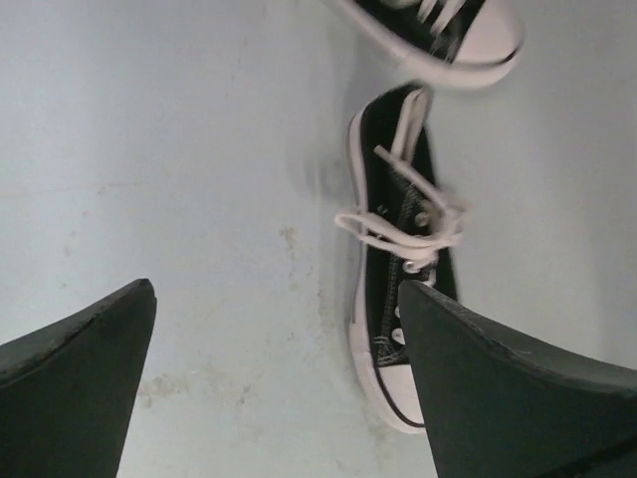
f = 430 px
Input: so is the shoe at (x=404, y=223) left of the tool tip or what
(yes/no)
Output: no
Input: How far to go forward till I'm level with the shoe at (x=404, y=223)? Measure in m.
Output: 0.115 metres
